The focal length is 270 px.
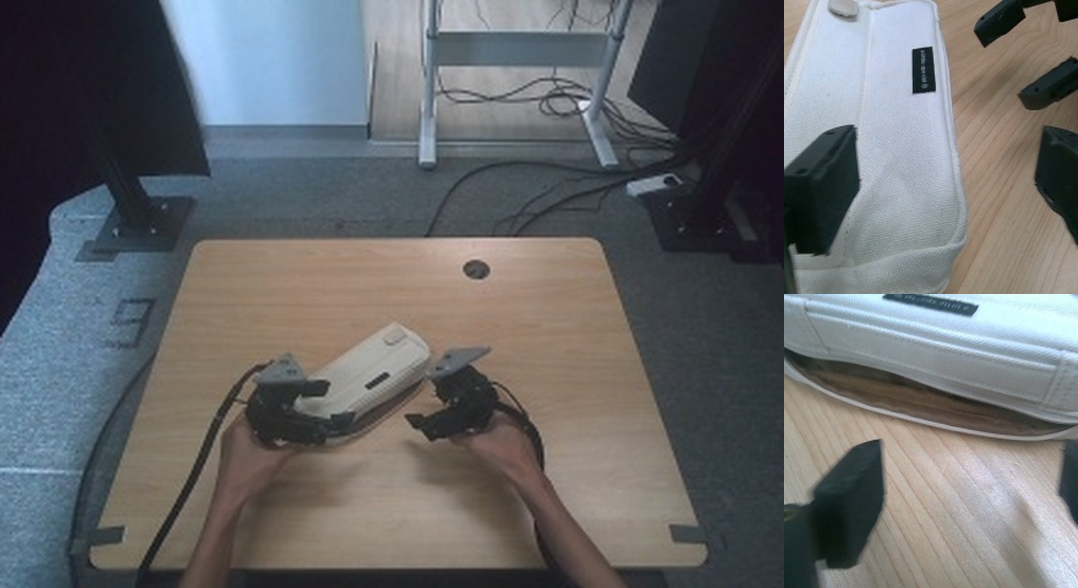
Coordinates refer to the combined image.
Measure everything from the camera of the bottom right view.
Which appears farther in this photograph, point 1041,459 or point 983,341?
point 1041,459

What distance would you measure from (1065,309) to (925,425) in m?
0.090

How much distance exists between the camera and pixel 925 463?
0.147 meters

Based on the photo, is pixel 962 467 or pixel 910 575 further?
pixel 962 467

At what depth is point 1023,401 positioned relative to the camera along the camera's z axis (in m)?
0.123

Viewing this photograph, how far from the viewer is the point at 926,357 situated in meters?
0.122

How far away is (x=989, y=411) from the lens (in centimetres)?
14.7

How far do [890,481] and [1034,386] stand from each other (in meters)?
0.087

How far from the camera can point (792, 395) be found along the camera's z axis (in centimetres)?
17.6

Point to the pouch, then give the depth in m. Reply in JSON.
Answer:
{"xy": [966, 349], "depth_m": 0.112}

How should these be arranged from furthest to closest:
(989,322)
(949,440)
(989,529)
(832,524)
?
(949,440) > (989,529) > (989,322) > (832,524)

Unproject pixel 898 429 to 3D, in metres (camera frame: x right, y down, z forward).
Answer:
(-0.019, -0.007, 0.158)

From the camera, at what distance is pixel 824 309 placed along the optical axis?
0.400 feet

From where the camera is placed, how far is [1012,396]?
12.3cm

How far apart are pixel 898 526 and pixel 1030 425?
8.7 cm

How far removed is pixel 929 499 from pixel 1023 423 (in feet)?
0.213

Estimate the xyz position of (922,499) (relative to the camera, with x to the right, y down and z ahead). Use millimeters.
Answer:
(-4, 30, 138)

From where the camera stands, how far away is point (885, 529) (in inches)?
5.25
